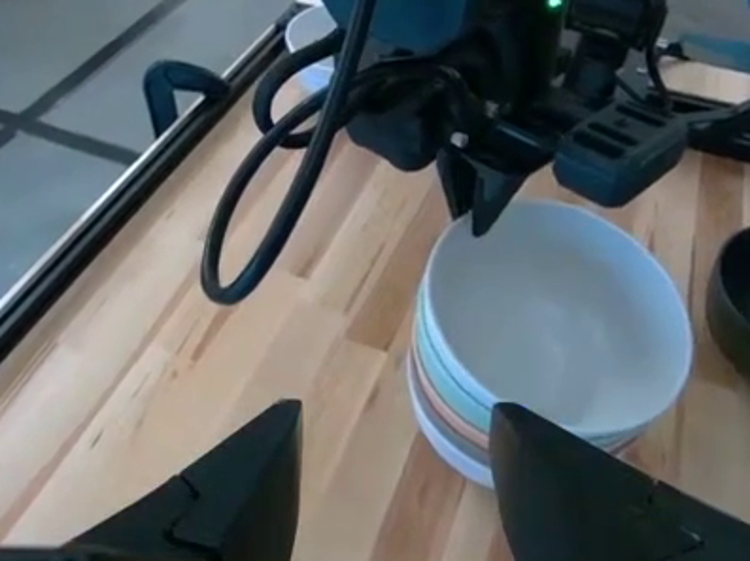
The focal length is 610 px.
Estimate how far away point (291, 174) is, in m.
0.624
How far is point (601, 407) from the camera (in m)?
0.350
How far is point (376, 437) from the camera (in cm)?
44.9
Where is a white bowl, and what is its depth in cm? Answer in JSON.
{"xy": [556, 314], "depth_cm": 38.5}
